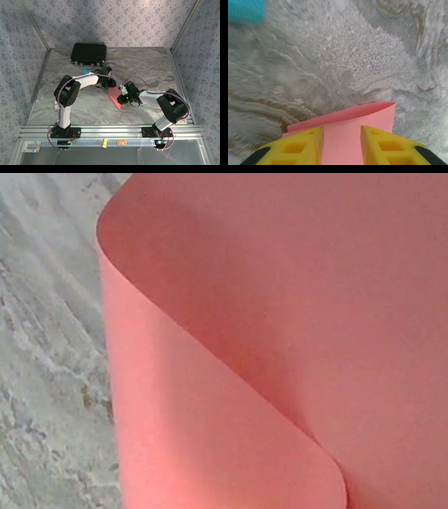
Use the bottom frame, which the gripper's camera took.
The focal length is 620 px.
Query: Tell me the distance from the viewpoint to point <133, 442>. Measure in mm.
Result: Around 123mm.
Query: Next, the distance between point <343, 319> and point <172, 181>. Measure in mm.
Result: Roughly 45mm in a straight line.
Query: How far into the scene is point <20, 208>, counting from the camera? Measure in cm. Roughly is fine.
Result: Point <20, 208> sits about 15cm away.
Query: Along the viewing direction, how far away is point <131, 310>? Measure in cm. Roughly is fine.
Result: The depth is 12cm.
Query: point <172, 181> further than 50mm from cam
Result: yep
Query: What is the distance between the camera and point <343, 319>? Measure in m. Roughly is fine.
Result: I'd estimate 0.09m.
